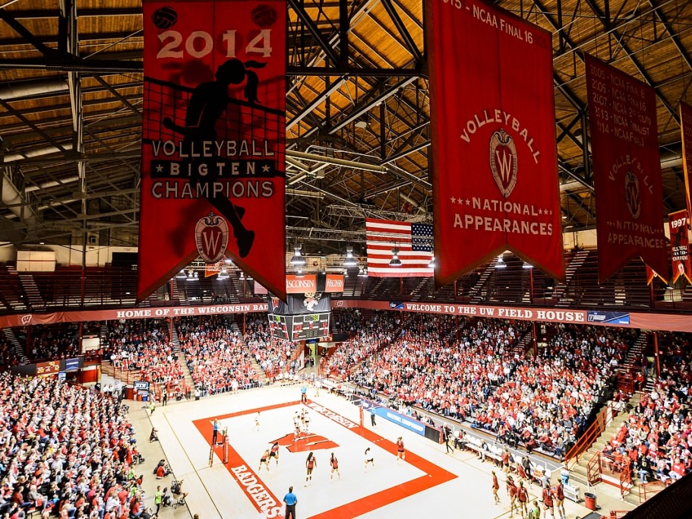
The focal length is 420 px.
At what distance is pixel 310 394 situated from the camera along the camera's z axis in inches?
1046

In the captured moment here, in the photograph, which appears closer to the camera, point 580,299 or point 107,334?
point 580,299

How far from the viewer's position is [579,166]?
1698cm

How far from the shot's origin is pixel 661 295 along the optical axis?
708 inches

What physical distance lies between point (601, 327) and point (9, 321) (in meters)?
29.1

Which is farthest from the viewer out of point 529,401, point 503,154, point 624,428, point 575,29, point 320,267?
point 320,267

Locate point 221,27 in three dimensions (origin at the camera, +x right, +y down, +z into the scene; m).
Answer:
(-1.16, -2.16, 3.96)

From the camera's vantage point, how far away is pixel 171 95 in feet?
12.4

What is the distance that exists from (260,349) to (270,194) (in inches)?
1196

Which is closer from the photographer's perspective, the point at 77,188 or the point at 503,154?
the point at 503,154

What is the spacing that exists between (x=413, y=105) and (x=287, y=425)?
620 inches

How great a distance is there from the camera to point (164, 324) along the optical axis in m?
32.7

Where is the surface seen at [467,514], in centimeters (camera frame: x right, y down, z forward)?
(354, 740, 1205)

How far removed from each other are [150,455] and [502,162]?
18.1 m

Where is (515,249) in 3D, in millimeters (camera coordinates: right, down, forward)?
(1722, -100, 4186)

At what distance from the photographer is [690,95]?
485 inches

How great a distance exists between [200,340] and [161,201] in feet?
98.8

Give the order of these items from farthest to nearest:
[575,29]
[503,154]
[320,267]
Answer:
1. [320,267]
2. [575,29]
3. [503,154]

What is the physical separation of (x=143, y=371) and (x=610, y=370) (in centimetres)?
2534

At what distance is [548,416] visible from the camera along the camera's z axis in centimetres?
1591

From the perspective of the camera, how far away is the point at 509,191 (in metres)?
4.24

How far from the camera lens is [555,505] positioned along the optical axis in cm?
1221

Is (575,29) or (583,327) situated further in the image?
(583,327)
